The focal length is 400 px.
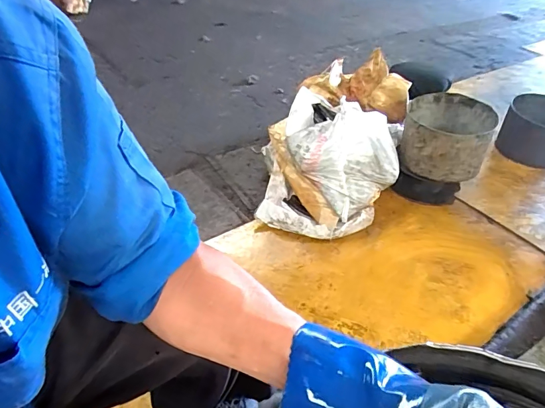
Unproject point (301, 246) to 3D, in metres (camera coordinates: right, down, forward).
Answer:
(0.088, 0.131, 1.223)

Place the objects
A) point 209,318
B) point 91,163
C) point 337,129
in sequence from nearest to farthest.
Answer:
point 91,163
point 209,318
point 337,129

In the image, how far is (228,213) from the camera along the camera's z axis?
4.297ft

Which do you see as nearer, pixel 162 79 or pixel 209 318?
pixel 209 318

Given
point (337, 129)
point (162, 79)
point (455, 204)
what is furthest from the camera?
point (162, 79)

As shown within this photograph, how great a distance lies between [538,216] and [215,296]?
1.364 m

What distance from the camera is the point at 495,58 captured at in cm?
230.9

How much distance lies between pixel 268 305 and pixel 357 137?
0.995 m

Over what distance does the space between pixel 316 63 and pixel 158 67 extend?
824 mm

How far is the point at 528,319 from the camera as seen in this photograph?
1011 mm

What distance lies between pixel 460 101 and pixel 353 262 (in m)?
0.678

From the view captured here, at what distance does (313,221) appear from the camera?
1.261 metres

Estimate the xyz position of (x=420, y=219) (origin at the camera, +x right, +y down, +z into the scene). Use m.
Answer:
(0.490, 0.051, 1.321)

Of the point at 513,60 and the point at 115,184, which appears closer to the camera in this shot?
the point at 115,184

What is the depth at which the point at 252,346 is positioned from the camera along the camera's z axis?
36.1 cm

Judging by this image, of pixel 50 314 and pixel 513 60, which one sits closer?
pixel 50 314

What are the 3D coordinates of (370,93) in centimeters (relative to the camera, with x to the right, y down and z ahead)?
(35.4, -39.7, 143.5)

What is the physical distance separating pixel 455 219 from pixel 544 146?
20.10 inches

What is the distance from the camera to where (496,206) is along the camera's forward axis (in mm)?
1361

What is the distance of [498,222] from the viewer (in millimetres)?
1313

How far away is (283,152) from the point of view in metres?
1.299

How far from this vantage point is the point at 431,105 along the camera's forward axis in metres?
1.399

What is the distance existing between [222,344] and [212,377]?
13.7 centimetres
